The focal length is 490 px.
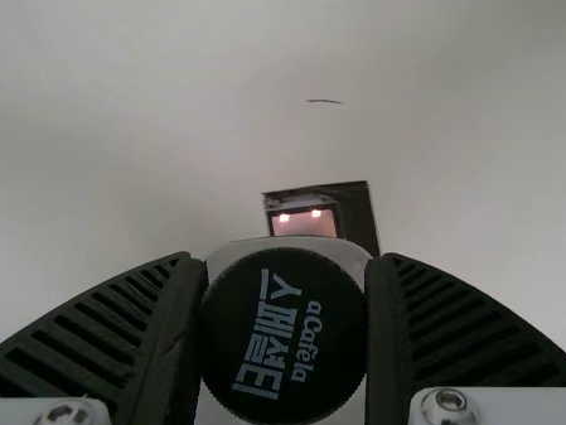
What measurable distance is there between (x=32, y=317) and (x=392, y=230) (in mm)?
218

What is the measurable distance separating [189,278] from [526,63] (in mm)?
334

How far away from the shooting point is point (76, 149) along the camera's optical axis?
0.297m

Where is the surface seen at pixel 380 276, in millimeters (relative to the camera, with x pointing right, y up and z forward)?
(22, -15, 110)

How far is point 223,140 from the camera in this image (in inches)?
12.20

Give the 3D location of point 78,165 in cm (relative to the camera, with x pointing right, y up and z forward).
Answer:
(-11.8, 2.7, 29.5)

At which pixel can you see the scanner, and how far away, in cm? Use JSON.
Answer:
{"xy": [306, 221], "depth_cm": 31.0}

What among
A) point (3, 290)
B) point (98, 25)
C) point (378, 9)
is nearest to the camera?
point (3, 290)

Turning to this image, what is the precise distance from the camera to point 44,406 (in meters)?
0.070

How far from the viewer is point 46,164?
0.293 meters

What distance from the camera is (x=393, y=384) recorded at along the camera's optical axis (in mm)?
79

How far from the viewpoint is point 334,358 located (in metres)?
0.105

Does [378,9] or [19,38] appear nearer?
[19,38]

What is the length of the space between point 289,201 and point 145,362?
228 mm

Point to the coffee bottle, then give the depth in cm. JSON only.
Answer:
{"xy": [283, 337], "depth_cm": 10.6}

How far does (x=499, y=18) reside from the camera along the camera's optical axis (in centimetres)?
35.3

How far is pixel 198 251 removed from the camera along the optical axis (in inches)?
11.71

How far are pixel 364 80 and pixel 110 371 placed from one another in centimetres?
28.5

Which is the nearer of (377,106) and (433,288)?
(433,288)
